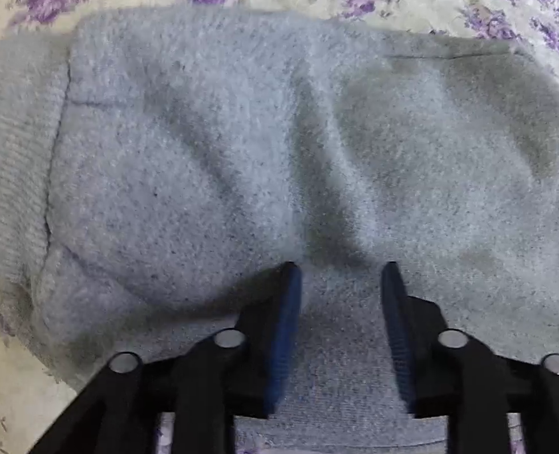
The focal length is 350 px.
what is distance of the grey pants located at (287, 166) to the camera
12.1 centimetres
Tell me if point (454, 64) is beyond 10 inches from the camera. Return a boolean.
false
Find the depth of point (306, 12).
17.7 centimetres
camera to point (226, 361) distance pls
7.2 centimetres
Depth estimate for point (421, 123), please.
13.4 centimetres
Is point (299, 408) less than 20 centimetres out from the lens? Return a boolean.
true
